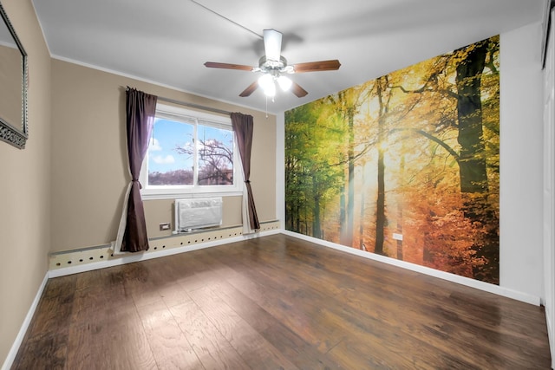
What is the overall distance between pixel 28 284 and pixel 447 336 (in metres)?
3.16

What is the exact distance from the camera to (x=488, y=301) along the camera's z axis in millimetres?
1941

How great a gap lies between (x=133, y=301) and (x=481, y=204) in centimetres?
355

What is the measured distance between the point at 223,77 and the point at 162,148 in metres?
1.41

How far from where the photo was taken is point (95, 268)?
2623mm

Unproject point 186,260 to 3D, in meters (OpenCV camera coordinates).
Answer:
(-1.28, 1.06, 2.97)

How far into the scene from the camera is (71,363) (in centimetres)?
127

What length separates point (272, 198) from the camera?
4.54 meters

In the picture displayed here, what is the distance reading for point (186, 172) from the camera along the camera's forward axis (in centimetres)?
346

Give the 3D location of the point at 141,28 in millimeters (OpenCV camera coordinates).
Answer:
(-1291, -1493, 2004)

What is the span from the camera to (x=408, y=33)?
2082 millimetres

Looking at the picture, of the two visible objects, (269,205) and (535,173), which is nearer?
(535,173)

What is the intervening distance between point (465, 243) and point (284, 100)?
328 centimetres

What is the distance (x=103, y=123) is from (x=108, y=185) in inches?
31.7

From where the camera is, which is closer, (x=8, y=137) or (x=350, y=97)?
(x=8, y=137)

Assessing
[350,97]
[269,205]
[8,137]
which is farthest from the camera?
[269,205]

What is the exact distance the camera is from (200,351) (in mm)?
1371

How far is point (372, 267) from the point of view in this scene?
274cm

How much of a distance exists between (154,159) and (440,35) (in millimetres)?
3800

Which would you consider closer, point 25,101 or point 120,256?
point 25,101

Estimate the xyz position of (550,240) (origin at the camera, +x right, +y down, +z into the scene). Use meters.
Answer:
(1.74, 0.35, 1.34)

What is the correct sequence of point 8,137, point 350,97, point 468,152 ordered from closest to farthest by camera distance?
point 8,137 < point 468,152 < point 350,97

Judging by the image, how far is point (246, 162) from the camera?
13.2ft
